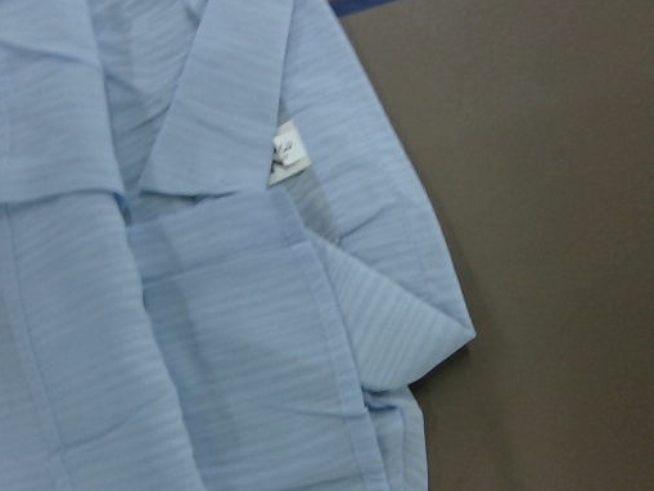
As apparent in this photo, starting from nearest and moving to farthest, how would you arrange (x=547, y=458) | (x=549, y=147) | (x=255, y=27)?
(x=547, y=458), (x=549, y=147), (x=255, y=27)

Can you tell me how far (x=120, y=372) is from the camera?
26.1 cm

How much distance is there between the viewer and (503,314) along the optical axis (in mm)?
257

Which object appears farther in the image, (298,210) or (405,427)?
(298,210)

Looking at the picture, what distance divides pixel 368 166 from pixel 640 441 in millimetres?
161

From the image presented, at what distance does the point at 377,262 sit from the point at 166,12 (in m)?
0.164

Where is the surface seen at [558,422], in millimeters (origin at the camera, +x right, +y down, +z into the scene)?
(95, 73, 248)

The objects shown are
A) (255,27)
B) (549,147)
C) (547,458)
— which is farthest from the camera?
(255,27)

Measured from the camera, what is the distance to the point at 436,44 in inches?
11.09

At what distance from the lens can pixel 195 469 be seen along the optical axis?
25.1 cm

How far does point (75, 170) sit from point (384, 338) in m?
0.168

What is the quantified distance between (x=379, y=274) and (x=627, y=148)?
4.83 inches

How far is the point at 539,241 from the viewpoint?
0.858 feet

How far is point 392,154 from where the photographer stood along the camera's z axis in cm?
27.2

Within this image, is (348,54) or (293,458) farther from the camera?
(348,54)

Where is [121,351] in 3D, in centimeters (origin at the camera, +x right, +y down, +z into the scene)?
(-9.2, 4.7, 26.3)

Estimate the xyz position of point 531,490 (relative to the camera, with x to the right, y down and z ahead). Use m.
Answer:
(0.083, 0.100, 0.244)

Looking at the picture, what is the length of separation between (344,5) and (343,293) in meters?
0.141

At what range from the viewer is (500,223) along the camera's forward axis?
0.264 metres

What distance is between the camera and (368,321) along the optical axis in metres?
0.251

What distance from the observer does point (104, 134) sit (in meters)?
0.284

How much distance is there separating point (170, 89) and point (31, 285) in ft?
0.376
